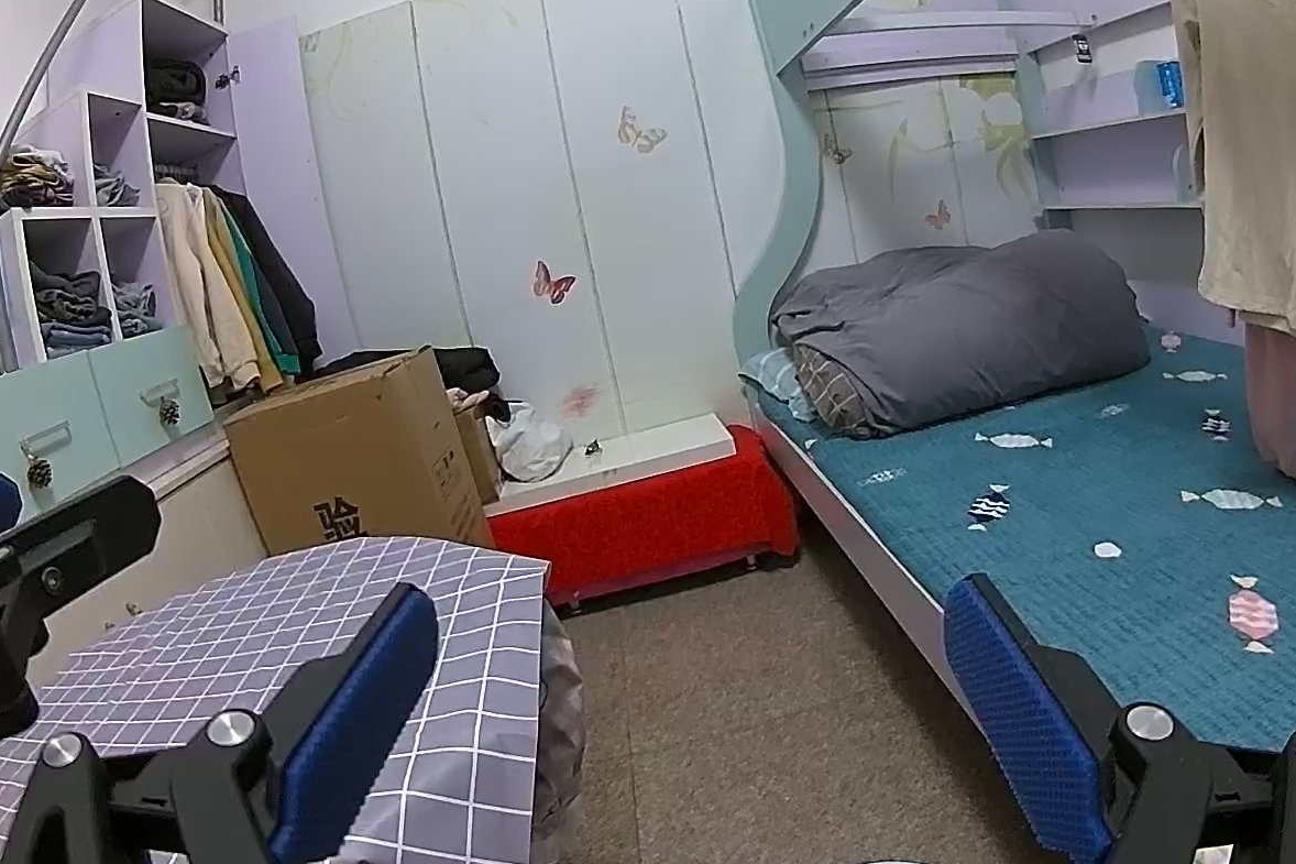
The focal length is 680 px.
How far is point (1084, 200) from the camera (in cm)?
186.0
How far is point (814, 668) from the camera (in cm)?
138.3
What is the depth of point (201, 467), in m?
1.123
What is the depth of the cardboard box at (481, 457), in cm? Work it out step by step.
Real size ≈ 23.8 cm
Edges: (467, 412), (495, 499)
Size in the image = sqrt((495 - 467)^2 + (499 - 412)^2) = 91 px
Distance = focal length * real size / size in the image = 680 * 23.8 / 91 = 177.8 cm
